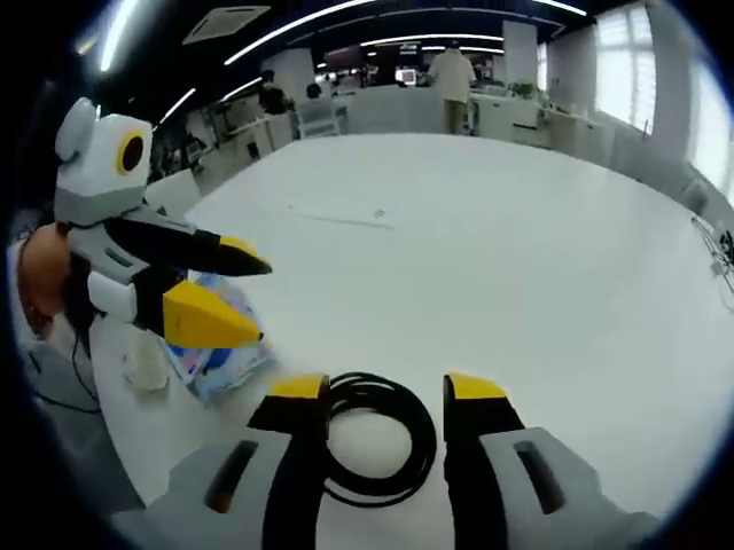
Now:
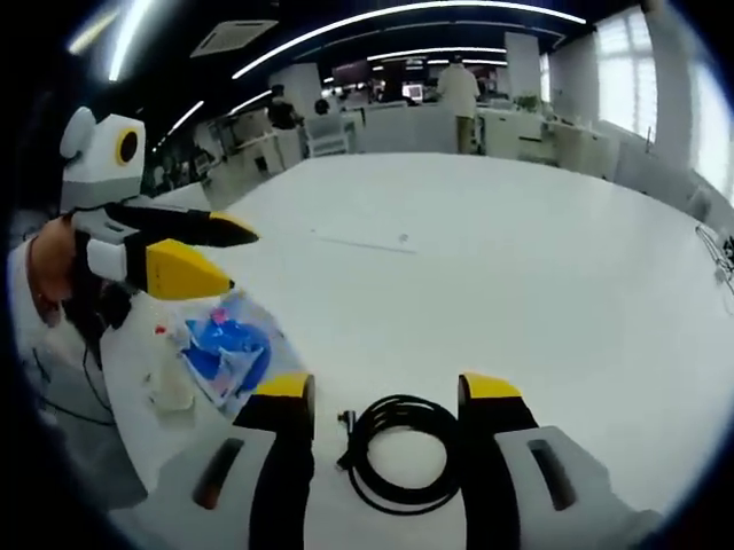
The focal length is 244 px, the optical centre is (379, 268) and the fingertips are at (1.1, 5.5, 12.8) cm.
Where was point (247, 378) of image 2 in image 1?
[213, 355]
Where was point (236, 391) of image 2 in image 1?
[204, 368]
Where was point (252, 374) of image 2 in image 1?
[219, 351]
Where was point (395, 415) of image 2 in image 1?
[354, 395]
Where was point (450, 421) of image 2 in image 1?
[414, 404]
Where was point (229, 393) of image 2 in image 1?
[197, 370]
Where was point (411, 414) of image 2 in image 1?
[371, 394]
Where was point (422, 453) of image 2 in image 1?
[384, 437]
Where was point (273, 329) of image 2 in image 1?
[244, 306]
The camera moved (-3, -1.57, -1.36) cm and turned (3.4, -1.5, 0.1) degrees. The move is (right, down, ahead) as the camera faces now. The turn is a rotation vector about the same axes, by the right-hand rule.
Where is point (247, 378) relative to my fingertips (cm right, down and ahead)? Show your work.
Same point in image 1: (213, 355)
Lens distortion: too large to triangulate
Estimated depth ≈ 23.5 cm
Right of the camera ≈ -15.6 cm
Down from the camera ≈ 13.0 cm
Offset = (right, down, depth) - fingertips = (-15.6, 13.0, 23.5) - (1.1, 5.5, 12.8) = (-16.7, 7.5, 10.7) cm
Between the fingers? no
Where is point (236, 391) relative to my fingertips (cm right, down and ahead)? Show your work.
Same point in image 1: (204, 368)
Lens distortion: too large to triangulate
Estimated depth ≈ 22.3 cm
Right of the camera ≈ -16.8 cm
Down from the camera ≈ 14.4 cm
Offset = (right, down, depth) - fingertips = (-16.8, 14.4, 22.3) - (1.1, 5.5, 12.8) = (-17.9, 8.9, 9.5) cm
Between the fingers? no
